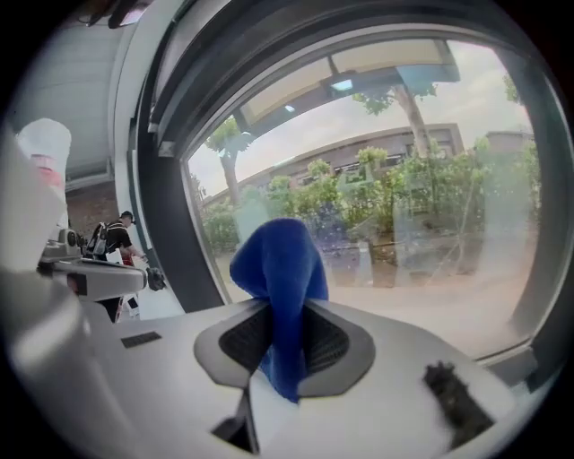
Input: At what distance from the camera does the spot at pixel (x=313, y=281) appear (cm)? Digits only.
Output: 10.2
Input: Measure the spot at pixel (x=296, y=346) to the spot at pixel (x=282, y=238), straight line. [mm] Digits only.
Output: 83
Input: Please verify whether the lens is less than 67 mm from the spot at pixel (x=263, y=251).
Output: no
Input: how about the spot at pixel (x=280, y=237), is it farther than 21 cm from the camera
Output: no
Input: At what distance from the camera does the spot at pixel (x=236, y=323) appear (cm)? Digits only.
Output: 6.4
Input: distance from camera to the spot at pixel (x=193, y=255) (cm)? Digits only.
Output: 32.9
